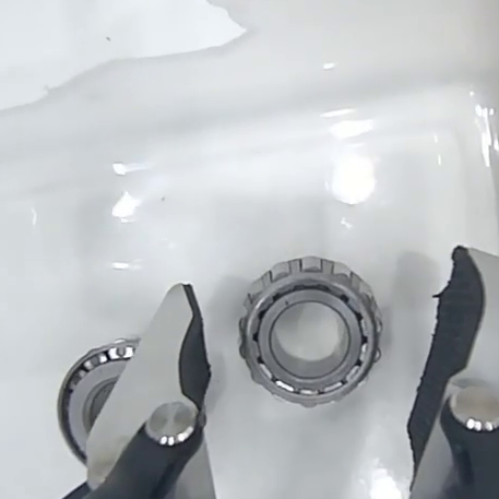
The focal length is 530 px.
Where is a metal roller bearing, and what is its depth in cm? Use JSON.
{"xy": [309, 329], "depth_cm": 13.6}
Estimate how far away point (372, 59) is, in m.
0.132
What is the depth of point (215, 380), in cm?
14.7
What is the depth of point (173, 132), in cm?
13.7
